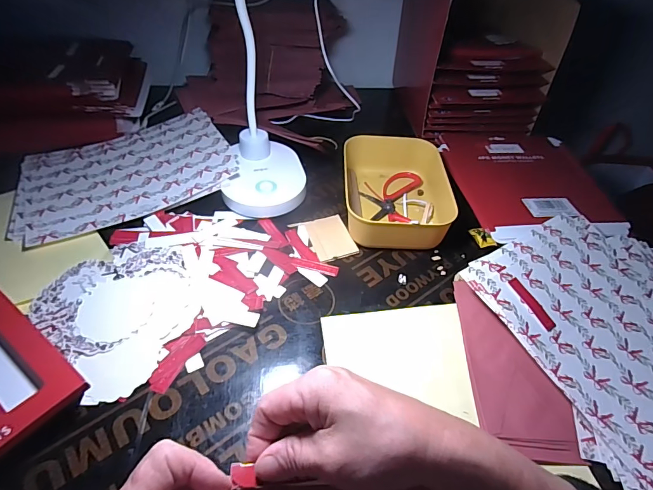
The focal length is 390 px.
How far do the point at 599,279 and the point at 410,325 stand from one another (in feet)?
0.71

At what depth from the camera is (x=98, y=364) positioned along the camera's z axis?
0.39 m

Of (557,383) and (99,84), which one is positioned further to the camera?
(99,84)

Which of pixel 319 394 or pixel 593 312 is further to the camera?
pixel 593 312

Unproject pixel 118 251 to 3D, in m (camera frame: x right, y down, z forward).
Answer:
(-0.244, 0.007, 0.485)

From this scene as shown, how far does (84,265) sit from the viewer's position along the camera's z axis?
449 millimetres

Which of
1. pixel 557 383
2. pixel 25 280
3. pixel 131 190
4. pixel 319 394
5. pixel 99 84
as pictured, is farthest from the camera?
pixel 99 84

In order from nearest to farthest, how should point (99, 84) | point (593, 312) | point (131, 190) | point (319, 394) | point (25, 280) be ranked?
point (319, 394)
point (593, 312)
point (25, 280)
point (131, 190)
point (99, 84)

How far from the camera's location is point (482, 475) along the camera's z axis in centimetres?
20.5

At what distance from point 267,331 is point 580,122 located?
101.8 centimetres

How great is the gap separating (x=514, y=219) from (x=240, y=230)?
1.181 ft

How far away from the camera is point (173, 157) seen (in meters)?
0.59

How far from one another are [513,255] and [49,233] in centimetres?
54.3

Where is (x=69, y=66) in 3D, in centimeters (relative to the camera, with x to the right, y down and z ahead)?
(-40.7, -28.5, 65.5)

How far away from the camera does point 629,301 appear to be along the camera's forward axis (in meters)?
0.40

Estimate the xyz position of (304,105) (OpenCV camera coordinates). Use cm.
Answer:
(-3.7, -25.2, 71.4)

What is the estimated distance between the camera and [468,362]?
390 mm

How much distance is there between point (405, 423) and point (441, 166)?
0.40 meters

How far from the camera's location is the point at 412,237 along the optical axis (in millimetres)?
485

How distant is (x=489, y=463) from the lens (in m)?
0.21

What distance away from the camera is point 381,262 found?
1.602 ft

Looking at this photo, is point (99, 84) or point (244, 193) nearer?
point (244, 193)

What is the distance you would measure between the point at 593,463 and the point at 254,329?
336 millimetres
